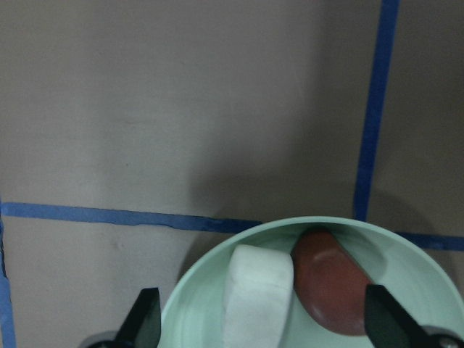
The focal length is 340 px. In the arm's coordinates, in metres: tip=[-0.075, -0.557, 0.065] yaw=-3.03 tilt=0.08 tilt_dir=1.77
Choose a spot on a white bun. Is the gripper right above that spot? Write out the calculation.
White bun: at (257, 293)
Where the gripper would land: (256, 274)
Error right in the image ≈ 0.001 m
Error up in the image ≈ -0.010 m
Image right, in the arm's axes = (cos(yaw), sin(yaw)) = (cos(-3.03), sin(-3.03)) = (-0.994, -0.111)
Image up, in the arm's axes = (-sin(yaw), cos(yaw)) = (0.111, -0.994)
Move = error right × image right + error up × image up = 0.001 × (-0.994, -0.111) + (-0.010) × (0.111, -0.994) = (-0.002, 0.010) m
New position = tip + move = (-0.075, -0.557) + (-0.002, 0.010) = (-0.077, -0.547) m
Length of the move = √((-0.002)² + 0.010²) = 0.010 m
Lined up (within 0.02 m)? 0.010 < 0.02, so yes
